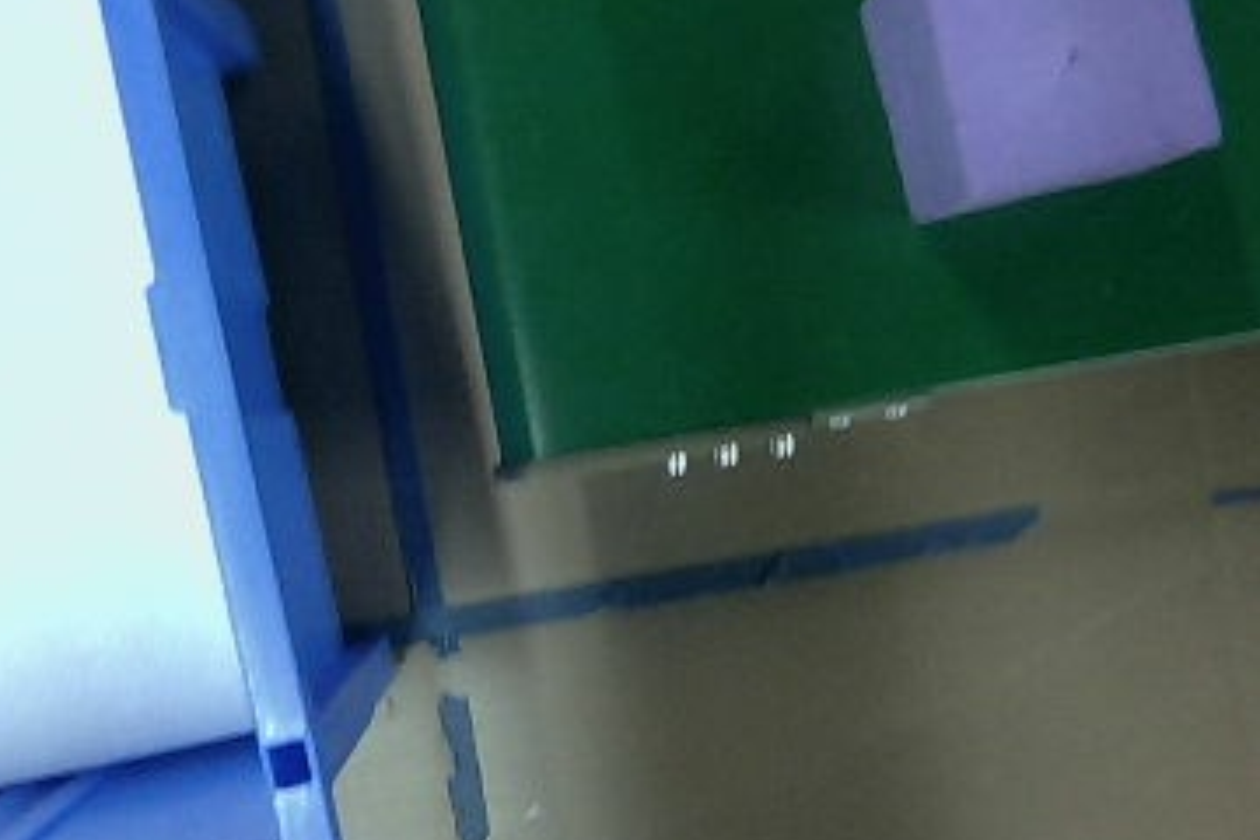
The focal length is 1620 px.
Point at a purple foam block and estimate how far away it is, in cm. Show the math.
Pixel: (1037, 61)
Endpoints: (885, 88), (1192, 19)
Size in the image = sqrt((1192 - 885)^2 + (88 - 19)^2) = 315 px
Actual size ≈ 7.3 cm
Distance = focal length * actual size / size in the image = 1620 * 7.3 / 315 = 37.5 cm
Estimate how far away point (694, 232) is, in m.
0.416
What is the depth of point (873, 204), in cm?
41.6
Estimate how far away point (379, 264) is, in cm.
48.9
